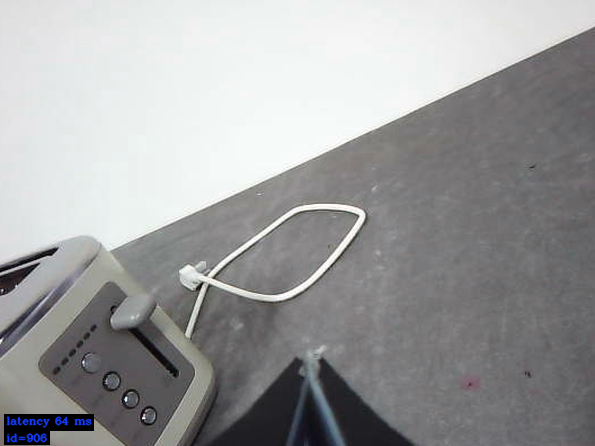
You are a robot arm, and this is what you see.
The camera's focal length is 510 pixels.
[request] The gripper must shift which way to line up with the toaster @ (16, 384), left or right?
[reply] left
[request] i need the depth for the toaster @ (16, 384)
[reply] 31.3 centimetres
